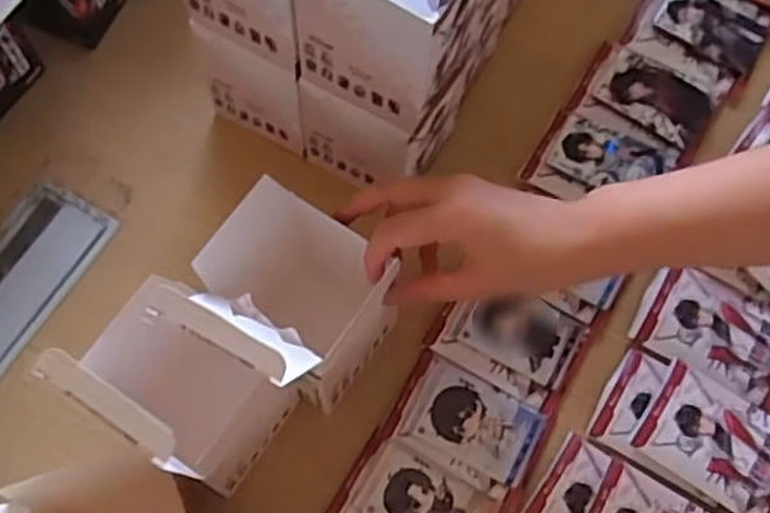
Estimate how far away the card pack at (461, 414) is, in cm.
52.5
